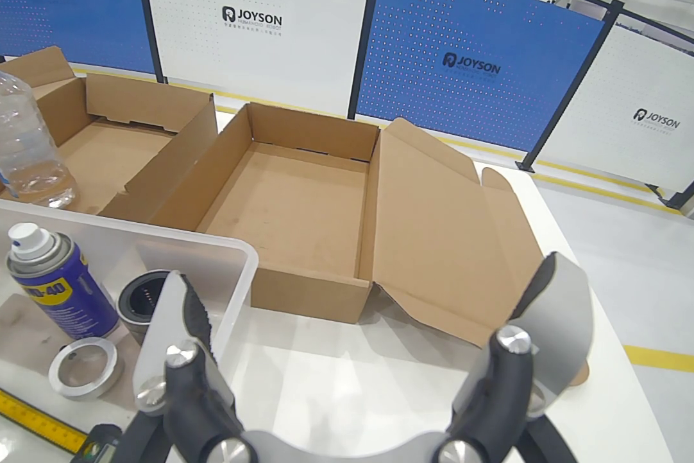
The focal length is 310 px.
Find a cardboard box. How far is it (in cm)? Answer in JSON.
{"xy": [108, 125], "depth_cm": 47.7}
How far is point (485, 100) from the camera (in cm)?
216.7
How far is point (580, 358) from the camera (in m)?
0.077
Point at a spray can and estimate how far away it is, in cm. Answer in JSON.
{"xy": [47, 264], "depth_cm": 19.5}
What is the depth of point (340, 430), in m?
0.249
